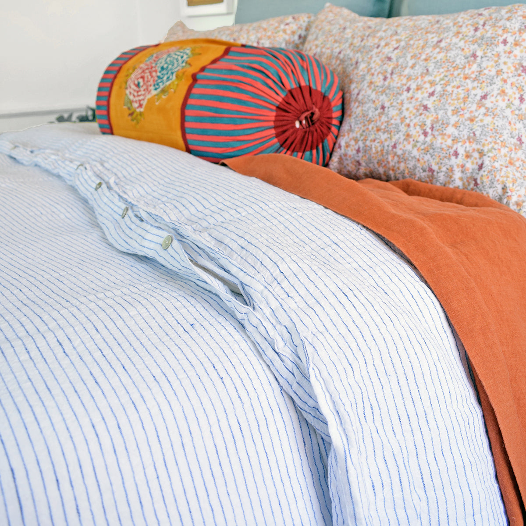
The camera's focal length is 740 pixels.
Would you say the floral print pillow at column 253, row 32 or the striped bolster cushion is farther from the camera?
Answer: The floral print pillow
